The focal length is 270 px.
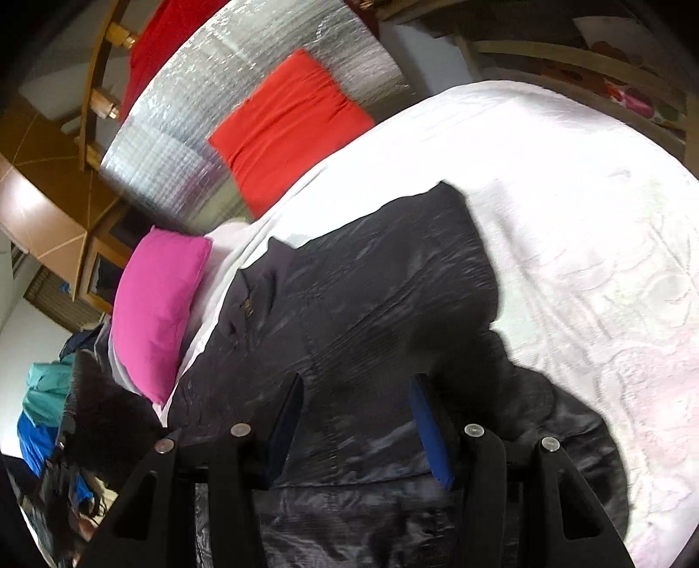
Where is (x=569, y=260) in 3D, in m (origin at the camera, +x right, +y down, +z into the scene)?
(0.154, -0.033, 0.144)

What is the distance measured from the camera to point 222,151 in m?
0.65

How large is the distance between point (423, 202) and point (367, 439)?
7.13 inches

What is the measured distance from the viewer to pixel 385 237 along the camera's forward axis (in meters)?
0.23

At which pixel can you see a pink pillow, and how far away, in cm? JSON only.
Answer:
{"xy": [161, 315], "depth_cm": 42.1}

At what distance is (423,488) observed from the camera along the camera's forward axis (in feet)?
0.38

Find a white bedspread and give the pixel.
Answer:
[589,218]

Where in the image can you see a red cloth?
(166, 39)

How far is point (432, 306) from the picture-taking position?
161mm

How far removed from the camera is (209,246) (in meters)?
0.44

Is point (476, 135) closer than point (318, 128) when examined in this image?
Yes

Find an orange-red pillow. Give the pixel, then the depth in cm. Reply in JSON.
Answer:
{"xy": [288, 127], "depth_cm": 55.3}

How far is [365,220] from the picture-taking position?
0.27 m

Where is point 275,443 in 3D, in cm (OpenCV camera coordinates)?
(-2.5, 4.4, 7.5)

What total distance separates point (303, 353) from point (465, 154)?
0.930ft

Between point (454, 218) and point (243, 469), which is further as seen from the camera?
point (454, 218)

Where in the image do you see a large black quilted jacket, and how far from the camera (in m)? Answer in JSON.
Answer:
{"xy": [371, 306], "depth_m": 0.200}

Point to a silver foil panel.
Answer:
(245, 65)

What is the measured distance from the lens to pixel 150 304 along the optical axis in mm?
429

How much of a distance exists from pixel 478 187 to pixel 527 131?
0.412 ft

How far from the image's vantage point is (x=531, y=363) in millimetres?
138

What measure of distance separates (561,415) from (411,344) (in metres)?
0.10
